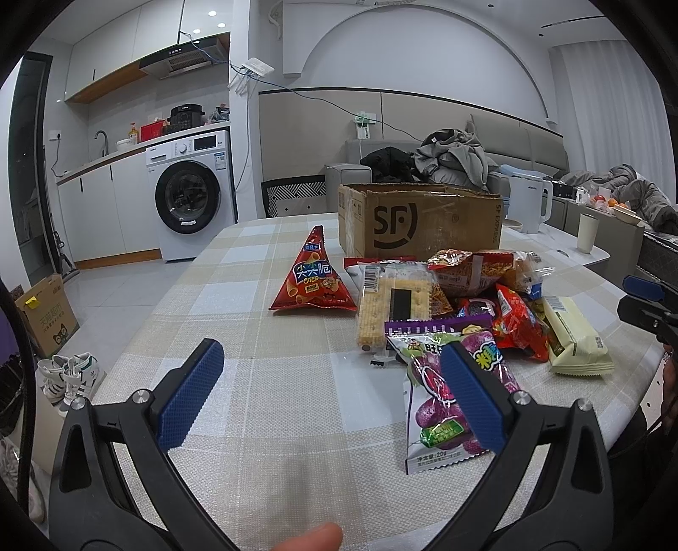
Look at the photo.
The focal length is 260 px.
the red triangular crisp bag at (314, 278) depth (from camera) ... 297 mm
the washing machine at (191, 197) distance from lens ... 1806 mm
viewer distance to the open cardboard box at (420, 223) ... 330 mm
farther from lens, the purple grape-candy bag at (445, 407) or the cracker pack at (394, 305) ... the cracker pack
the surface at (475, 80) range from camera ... 2033 mm
